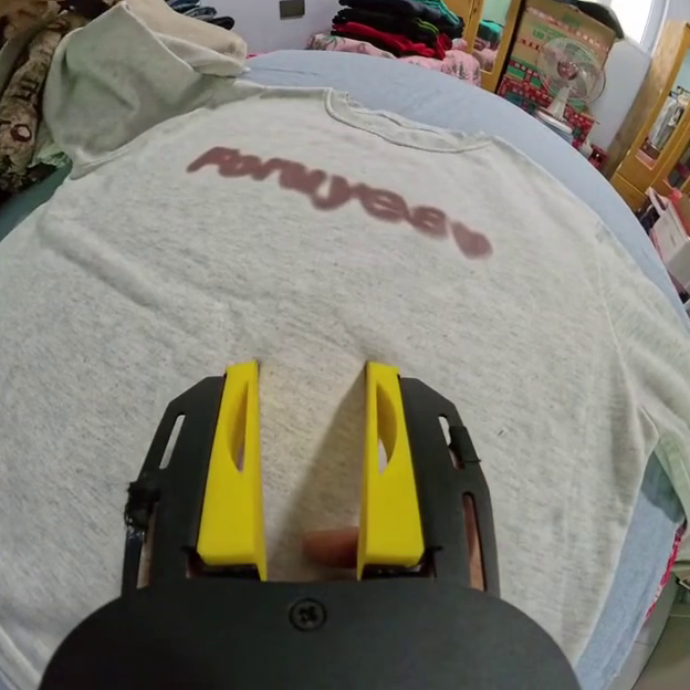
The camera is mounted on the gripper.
| the spot at pixel 114,466 range from camera | 15.6 cm |
| camera depth of the spot at pixel 320,375 | 20.4 cm |
| distance from camera to the spot at pixel 289,238 | 26.3 cm |
| depth of the spot at pixel 506,187 | 34.5 cm |
